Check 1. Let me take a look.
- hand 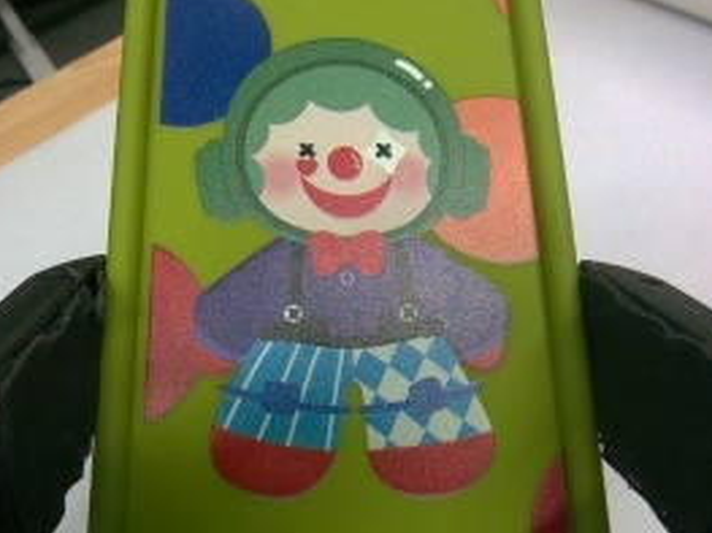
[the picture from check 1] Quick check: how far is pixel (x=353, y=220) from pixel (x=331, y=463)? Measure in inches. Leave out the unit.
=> 1.4
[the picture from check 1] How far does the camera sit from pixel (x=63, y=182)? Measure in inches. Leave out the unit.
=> 11.9
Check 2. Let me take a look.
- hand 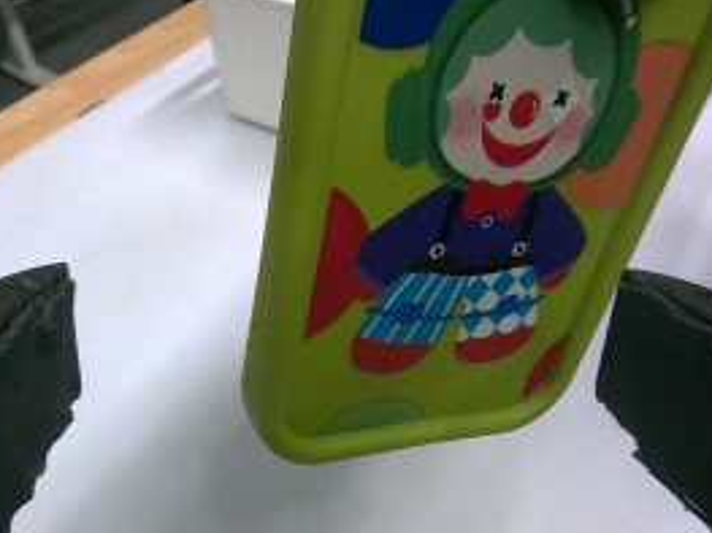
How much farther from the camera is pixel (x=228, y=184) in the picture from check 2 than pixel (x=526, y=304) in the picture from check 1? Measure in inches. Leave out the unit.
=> 10.4
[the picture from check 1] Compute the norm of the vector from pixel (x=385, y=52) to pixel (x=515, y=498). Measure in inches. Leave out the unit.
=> 2.8
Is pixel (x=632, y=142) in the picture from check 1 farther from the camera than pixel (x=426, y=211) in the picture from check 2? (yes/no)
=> yes
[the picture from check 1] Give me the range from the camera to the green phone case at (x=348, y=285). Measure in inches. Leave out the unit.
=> 3.4
